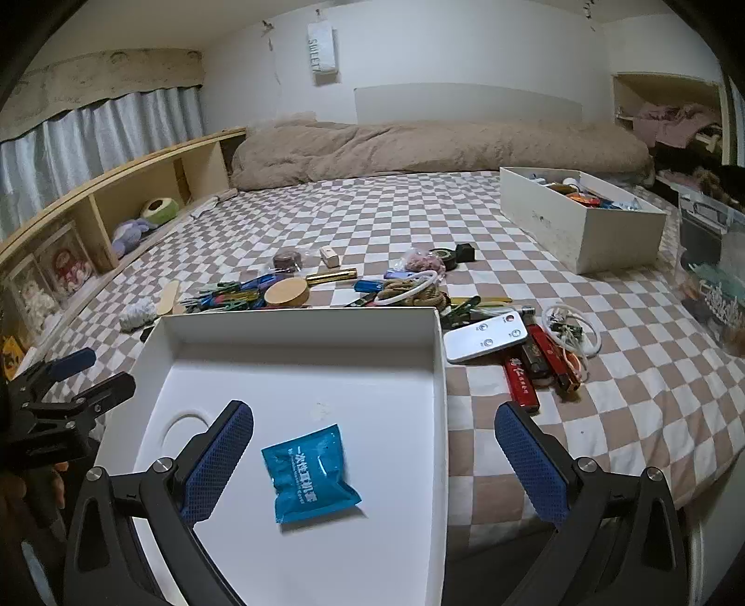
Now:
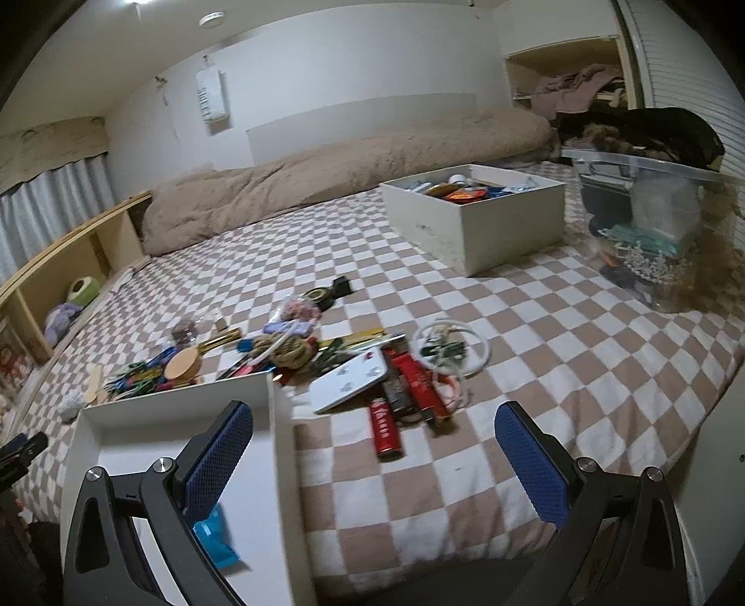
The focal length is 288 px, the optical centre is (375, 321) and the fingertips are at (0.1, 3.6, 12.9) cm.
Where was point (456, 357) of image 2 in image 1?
[575, 339]
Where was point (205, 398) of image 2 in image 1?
[339, 325]
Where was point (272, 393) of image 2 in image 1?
[440, 328]
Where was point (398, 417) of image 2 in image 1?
[532, 378]
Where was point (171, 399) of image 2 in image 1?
[288, 319]
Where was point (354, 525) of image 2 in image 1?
[491, 473]
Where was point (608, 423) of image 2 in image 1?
[684, 424]
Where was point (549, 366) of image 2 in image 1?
[644, 366]
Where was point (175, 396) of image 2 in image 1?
[294, 317]
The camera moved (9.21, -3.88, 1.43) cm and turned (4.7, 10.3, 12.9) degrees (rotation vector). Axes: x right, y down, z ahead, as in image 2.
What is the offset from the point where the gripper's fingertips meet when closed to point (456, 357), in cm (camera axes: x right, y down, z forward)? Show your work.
Same point in image 1: (575, 339)
Lens distortion: too large to triangulate
Depth ≈ 28.1 cm
Right of the camera ≈ 8.2 cm
Down from the camera ≈ 3.7 cm
Offset = (right, down, depth) - fingertips = (8.2, 3.7, 28.1) - (0.1, 3.6, 12.9) = (8.1, 0.1, 15.2) cm
Between the fingers? no
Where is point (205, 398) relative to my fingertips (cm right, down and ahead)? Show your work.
Same point in image 1: (339, 325)
Lens distortion: too large to triangulate
Depth ≈ 23.4 cm
Right of the camera ≈ -16.3 cm
Down from the camera ≈ 7.4 cm
Offset = (right, down, depth) - fingertips = (-16.3, 7.4, 23.4) - (0.1, 3.6, 12.9) = (-16.4, 3.8, 10.5) cm
Between the fingers? no
